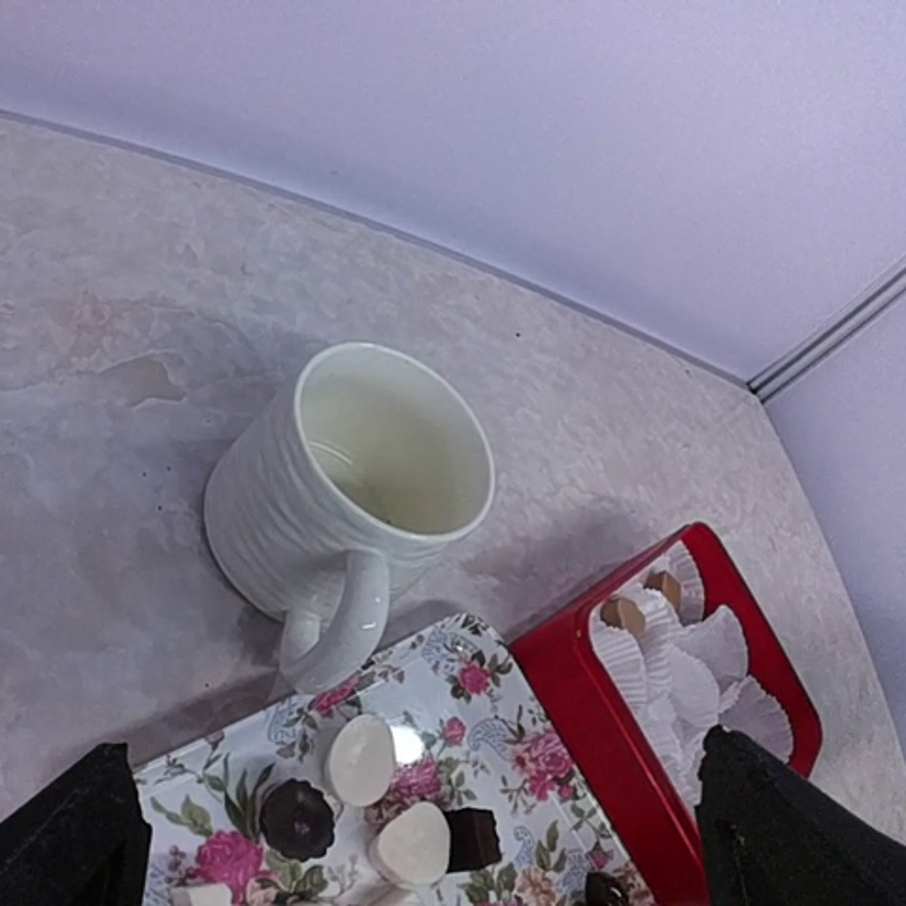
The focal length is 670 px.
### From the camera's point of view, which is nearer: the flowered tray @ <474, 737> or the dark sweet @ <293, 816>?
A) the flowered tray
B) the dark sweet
B) the dark sweet

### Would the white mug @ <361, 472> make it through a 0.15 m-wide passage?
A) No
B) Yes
B) Yes

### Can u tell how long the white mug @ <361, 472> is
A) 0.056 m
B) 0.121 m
B) 0.121 m

